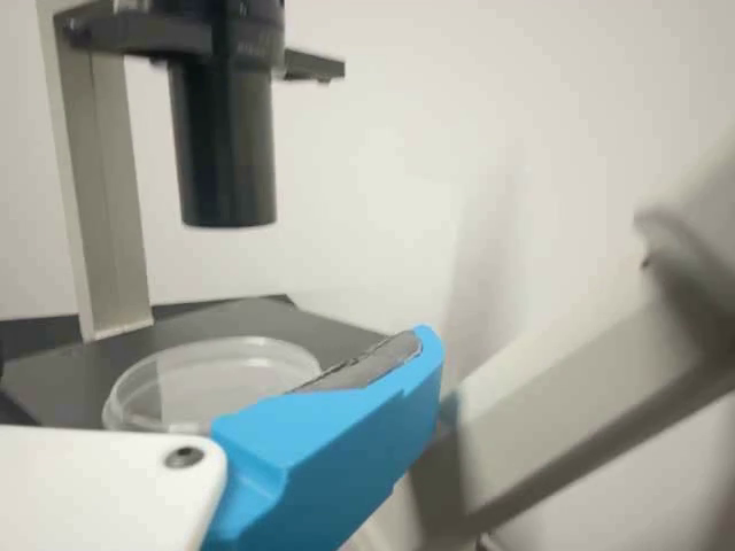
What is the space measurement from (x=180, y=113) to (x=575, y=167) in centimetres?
24.6

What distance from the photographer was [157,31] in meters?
0.185

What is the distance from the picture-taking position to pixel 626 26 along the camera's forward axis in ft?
0.988

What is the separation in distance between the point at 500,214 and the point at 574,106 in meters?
0.086

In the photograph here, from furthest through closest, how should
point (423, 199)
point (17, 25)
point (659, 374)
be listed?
1. point (17, 25)
2. point (423, 199)
3. point (659, 374)

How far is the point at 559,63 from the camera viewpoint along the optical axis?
329 mm

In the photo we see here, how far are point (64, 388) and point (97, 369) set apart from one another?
0.071 ft

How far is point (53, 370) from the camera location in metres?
0.257

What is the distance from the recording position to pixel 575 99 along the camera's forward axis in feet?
1.071

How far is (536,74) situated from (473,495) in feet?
0.934

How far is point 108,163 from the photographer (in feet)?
1.029

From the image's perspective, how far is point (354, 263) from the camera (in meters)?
0.470

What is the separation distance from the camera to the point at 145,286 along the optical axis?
344 mm

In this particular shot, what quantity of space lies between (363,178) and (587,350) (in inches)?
13.34

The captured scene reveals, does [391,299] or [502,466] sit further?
[391,299]

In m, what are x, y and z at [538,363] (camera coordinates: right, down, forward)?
(0.048, 0.025, 0.141)

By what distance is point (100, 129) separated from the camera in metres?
0.307

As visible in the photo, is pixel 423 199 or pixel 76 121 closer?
pixel 76 121

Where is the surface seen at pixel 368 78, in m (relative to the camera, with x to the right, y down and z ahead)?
(0.000, -0.168, 0.431)

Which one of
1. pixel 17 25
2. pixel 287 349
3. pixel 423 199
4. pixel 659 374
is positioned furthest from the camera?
pixel 17 25

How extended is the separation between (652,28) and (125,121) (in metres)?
0.321

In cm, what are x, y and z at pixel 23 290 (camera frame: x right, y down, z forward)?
(-58.7, 2.9, 86.2)

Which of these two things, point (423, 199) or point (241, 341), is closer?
point (241, 341)
